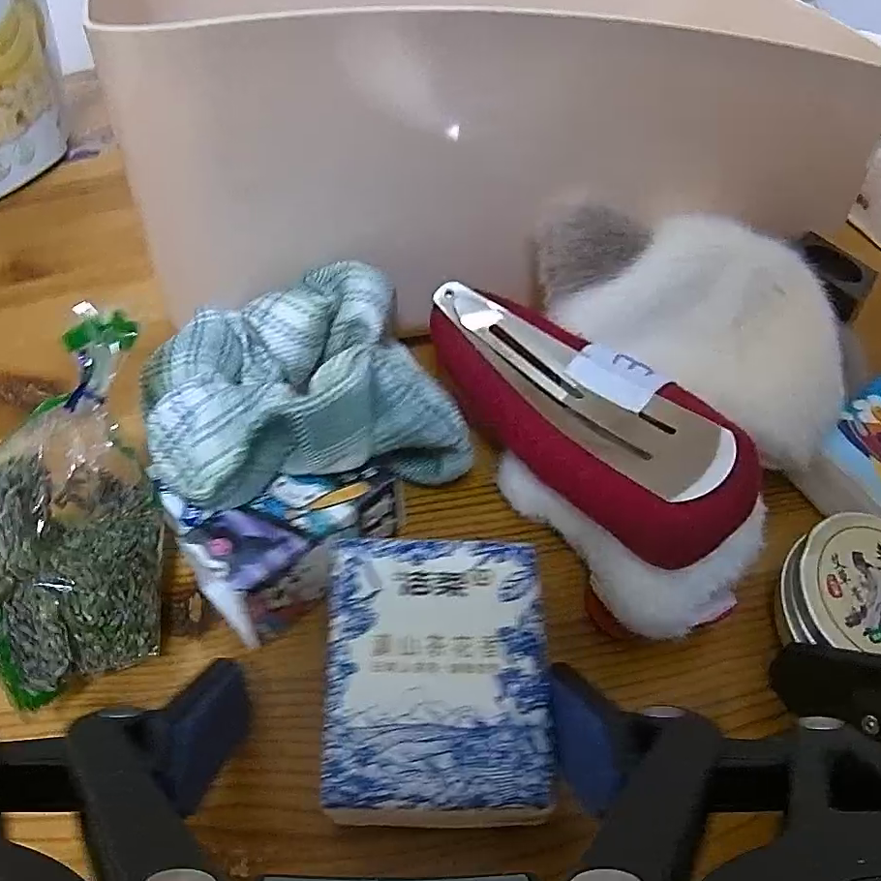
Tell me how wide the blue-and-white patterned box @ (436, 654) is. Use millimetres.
43mm
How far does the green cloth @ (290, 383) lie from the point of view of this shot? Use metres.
0.172m
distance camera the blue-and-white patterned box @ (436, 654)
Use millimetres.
142mm
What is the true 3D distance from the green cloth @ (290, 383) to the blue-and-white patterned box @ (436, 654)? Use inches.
2.9in
